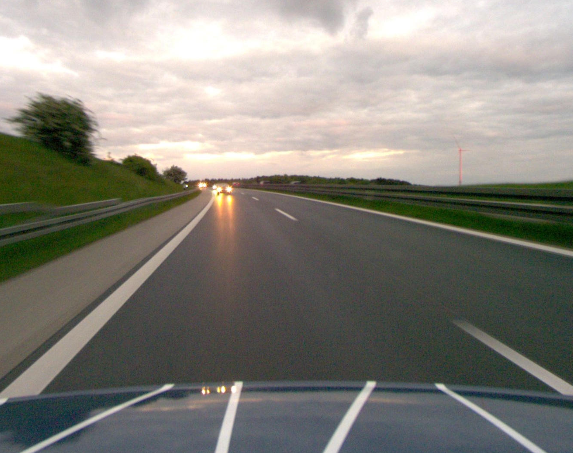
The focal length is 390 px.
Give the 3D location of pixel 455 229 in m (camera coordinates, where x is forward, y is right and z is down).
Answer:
(12.43, 4.87, 0.02)

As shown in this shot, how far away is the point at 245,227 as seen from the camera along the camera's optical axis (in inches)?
555

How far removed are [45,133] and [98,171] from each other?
4.97 metres

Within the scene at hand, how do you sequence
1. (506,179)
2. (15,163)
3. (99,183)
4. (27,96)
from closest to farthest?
1. (15,163)
2. (99,183)
3. (27,96)
4. (506,179)

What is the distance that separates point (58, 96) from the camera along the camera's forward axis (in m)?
29.1

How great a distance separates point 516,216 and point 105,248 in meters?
10.6

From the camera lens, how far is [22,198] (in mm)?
14571

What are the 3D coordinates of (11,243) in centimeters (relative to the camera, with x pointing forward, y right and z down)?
(685, -521, 34)

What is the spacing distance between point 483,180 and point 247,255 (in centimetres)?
4072

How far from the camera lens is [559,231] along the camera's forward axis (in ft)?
33.1

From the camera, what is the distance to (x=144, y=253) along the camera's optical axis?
9.23 metres

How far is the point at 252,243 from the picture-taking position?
10.5m

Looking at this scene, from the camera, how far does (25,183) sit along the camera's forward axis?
1715 centimetres

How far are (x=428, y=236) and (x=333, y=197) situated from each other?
62.4 feet

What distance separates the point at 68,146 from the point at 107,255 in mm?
23274

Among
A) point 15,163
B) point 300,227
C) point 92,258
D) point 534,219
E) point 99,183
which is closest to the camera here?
point 92,258

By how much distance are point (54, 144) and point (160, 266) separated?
26.9 meters

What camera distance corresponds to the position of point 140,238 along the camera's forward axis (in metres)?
11.6

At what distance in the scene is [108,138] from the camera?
33.2 meters

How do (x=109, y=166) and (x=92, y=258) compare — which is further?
(x=109, y=166)

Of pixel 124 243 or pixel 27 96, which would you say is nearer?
pixel 124 243

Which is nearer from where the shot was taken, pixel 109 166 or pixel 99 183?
pixel 99 183

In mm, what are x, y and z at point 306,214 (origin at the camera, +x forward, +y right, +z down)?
(18249, 727, -580)
